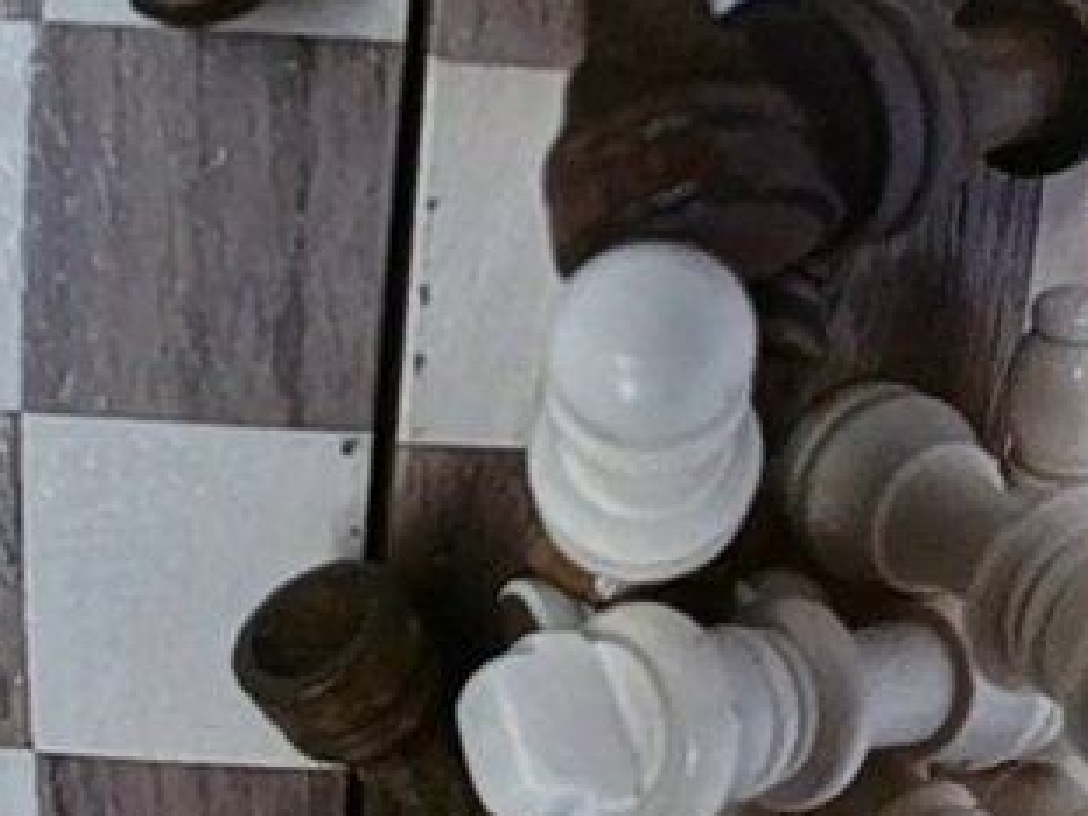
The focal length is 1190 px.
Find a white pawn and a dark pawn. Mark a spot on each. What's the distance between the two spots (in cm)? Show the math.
White pawn: at (641, 439), depth ≈ 6.2 cm
Dark pawn: at (341, 663), depth ≈ 8.1 cm
Offset across the image ≈ 2.5 cm
Depth offset = 8.1 - 6.2 = 1.9 cm
Distance = √(offset across the image² + depth offset²) = √(2.5² + 1.9²) = 3.1 cm
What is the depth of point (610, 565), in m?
0.076
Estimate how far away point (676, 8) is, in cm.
6.8
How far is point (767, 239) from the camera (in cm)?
6.5
